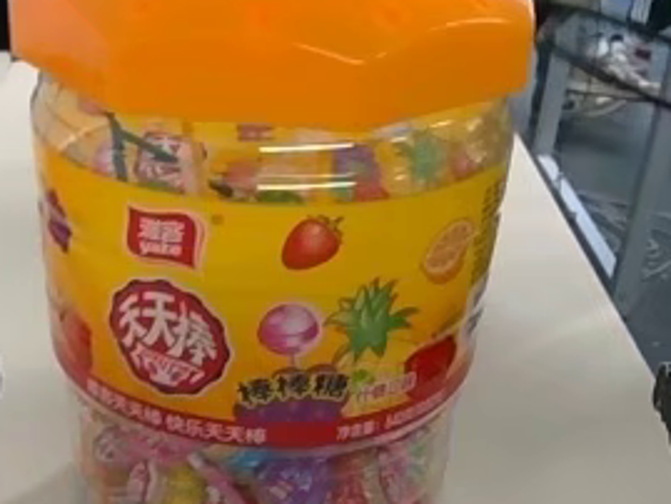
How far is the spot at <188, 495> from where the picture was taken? 275 mm
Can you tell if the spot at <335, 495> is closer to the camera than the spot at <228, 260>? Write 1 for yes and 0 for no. 0
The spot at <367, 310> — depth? 238 mm
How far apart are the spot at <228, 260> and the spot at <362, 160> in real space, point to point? 38 mm
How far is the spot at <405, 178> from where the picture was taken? 232 mm
